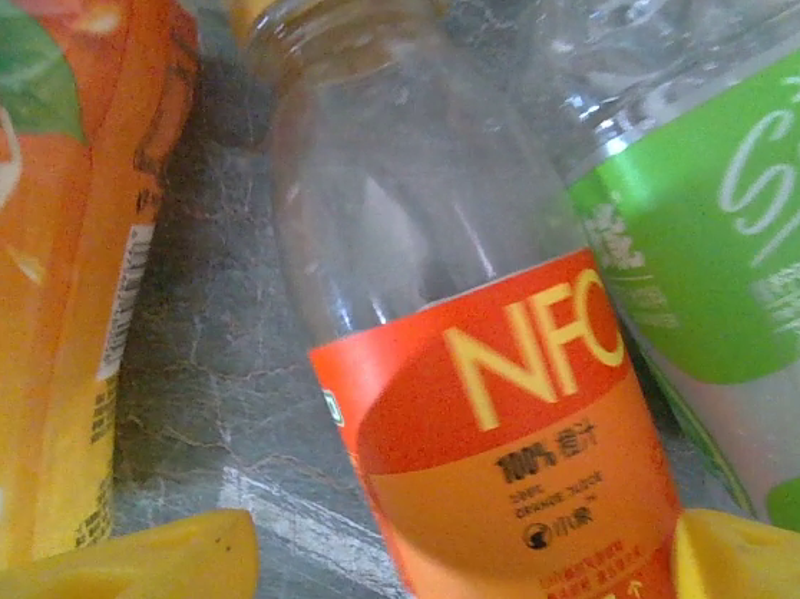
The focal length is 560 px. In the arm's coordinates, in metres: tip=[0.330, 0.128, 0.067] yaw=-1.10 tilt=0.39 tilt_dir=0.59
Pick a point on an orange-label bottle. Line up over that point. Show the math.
Orange-label bottle: pixel (492, 416)
Going straight down, the gripper lands at: (463, 535)
Error right in the image ≈ 0.005 m
Error up in the image ≈ 0.023 m
Image right, in the arm's axes = (cos(yaw), sin(yaw)) = (cos(-1.10), sin(-1.10)) = (0.454, -0.891)
Image up, in the arm's axes = (-sin(yaw), cos(yaw)) = (0.891, 0.454)
Move = error right × image right + error up × image up = 0.005 × (0.454, -0.891) + 0.023 × (0.891, 0.454) = (0.023, 0.006) m
Target = tip + move = (0.330, 0.128) + (0.023, 0.006) = (0.353, 0.134) m
Distance to move = √(0.023² + 0.006²) = 0.024 m
Lined up before moving (within 0.02 m)? 0.024 ≥ 0.02, so no
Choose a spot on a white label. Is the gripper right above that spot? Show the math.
White label: pixel (142, 232)
Going straight down, the gripper lands at: (463, 535)
Error right in the image ≈ -0.067 m
Error up in the image ≈ 0.053 m
Image right, in the arm's axes = (cos(yaw), sin(yaw)) = (cos(-1.10), sin(-1.10)) = (0.454, -0.891)
Image up, in the arm's axes = (-sin(yaw), cos(yaw)) = (0.891, 0.454)
Move = error right × image right + error up × image up = -0.067 × (0.454, -0.891) + 0.053 × (0.891, 0.454) = (0.017, 0.084) m
Target = tip + move = (0.330, 0.128) + (0.017, 0.084) = (0.347, 0.212) m
Distance to move = √(0.017² + 0.084²) = 0.086 m
Lined up (within 0.02 m)? 0.086 ≥ 0.02, so no
